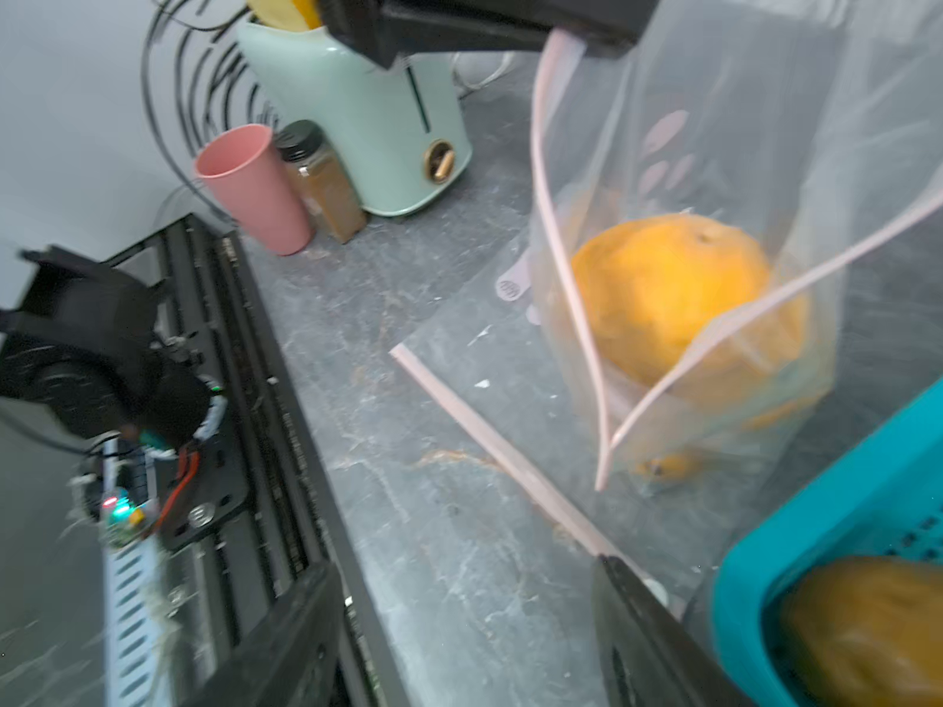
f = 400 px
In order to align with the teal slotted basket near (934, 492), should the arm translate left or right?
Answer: right
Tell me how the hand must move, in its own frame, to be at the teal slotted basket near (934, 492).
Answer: 257 millimetres to the right / 74 millimetres down / 102 millimetres forward
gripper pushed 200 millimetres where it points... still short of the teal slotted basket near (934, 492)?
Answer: no
